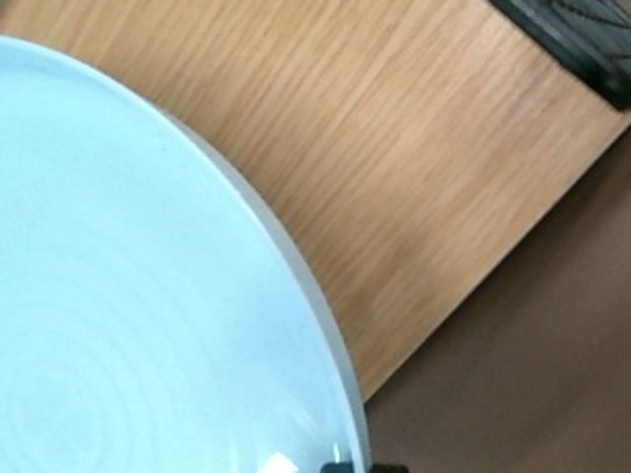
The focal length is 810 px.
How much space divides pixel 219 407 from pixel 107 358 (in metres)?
0.032

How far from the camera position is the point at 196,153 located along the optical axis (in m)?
0.155

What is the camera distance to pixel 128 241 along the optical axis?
190 mm

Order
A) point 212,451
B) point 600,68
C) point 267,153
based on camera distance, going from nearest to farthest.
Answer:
point 600,68 → point 212,451 → point 267,153

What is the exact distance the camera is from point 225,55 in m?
0.216

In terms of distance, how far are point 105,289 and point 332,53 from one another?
79 mm

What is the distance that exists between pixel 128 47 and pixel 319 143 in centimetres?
6.1

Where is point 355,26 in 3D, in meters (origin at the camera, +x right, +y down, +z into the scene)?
(0.010, -0.052, 0.198)

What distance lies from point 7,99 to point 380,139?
0.086m

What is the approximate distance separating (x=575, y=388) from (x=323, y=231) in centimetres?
19.9

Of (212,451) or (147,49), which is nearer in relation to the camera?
(212,451)

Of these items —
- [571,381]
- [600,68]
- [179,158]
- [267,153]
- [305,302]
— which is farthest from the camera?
[571,381]

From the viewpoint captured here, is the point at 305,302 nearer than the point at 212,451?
Yes

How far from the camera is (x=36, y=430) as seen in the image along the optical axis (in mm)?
219

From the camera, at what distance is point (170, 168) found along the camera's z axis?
17.7 centimetres

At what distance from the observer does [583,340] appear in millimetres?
353

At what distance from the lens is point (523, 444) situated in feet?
1.238

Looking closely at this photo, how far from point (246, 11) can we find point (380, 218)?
6.3 centimetres

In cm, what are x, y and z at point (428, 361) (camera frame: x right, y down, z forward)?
(5.5, 6.0, 39.0)

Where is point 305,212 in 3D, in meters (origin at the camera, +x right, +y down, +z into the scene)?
(-0.002, -0.006, 0.216)

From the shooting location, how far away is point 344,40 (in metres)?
0.200

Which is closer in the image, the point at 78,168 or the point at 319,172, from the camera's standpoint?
the point at 78,168

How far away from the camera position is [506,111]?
186mm
